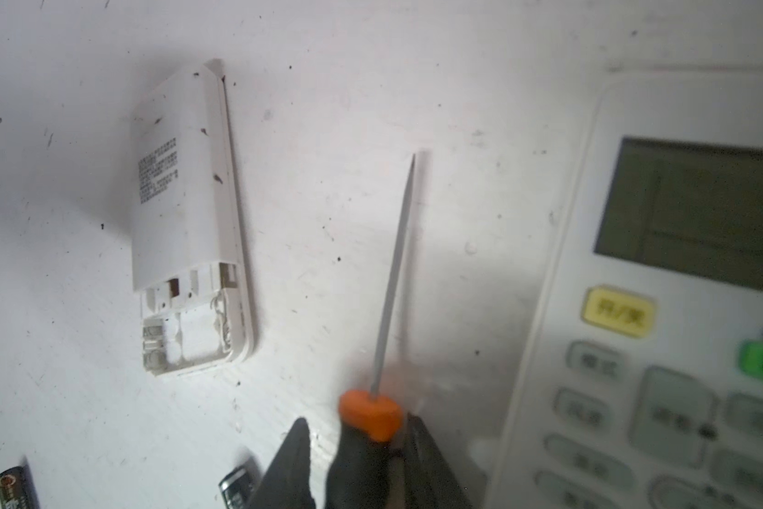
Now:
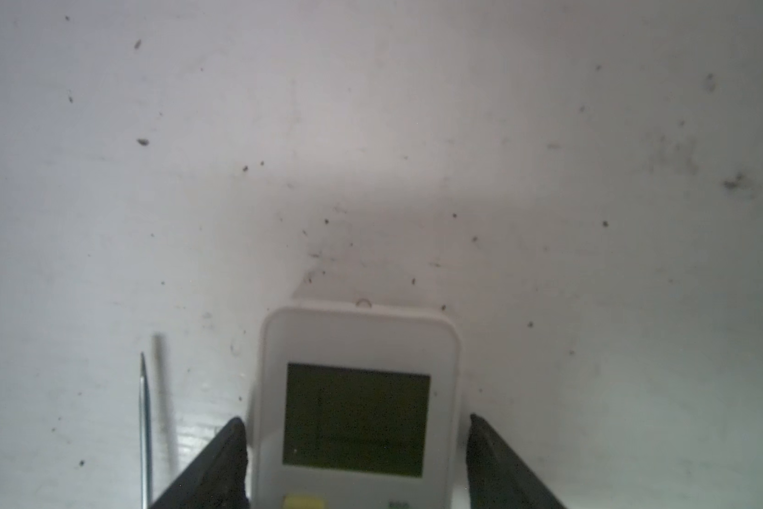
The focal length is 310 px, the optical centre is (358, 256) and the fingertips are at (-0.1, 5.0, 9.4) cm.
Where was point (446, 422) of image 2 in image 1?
out of view
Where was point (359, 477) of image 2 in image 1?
[712, 287]
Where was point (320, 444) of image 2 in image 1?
[650, 241]
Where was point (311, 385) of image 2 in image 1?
[645, 169]
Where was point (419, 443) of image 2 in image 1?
out of view
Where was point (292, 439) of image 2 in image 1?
[611, 226]
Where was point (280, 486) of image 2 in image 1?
[587, 276]
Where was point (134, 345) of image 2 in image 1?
[402, 159]
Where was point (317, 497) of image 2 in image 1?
[644, 296]
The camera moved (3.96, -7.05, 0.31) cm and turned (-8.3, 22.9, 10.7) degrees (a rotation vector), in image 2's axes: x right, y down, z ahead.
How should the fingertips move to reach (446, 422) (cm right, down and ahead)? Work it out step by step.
In image 1: out of view, so can't triangulate
Depth by eye ≈ 8.3 cm
Right of the camera ≈ 2.4 cm
Down from the camera ≈ 4.2 cm
From the fingertips = (right, down, depth) − fingertips = (2.4, 4.2, 8.3) − (-0.1, 5.0, 9.4) = (2.5, -0.8, -1.1) cm
Would the fingertips close on that exact spot? maybe
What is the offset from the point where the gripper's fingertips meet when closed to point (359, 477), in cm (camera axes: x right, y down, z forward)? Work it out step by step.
In image 1: (712, 287)
Lens distortion: small
Without the rotation = (712, 287) rotated by (8.3, -22.9, -10.7) degrees = (507, 200)
Parallax in y = 200 − 477 = -277 px
Pixels from centre = 200 − 256 = -56 px
Depth = (focal length × move down − pixels from centre × move ahead) ÷ parallax = (310 × (-7.05) − (-56) × 0.31) ÷ (-277) = (-2185.5 − (-17.36)) ÷ (-277) = -2168.14 ÷ (-277) = 7.8 cm
Right of the camera ≈ 0.0 cm
Down from the camera ≈ 5.3 cm
From the fingertips = (right, down, depth) − fingertips = (0.0, 5.3, 7.8) − (-0.1, 5.0, 9.4) = (0.1, 0.3, -1.6) cm
Would the fingertips close on that exact spot? yes
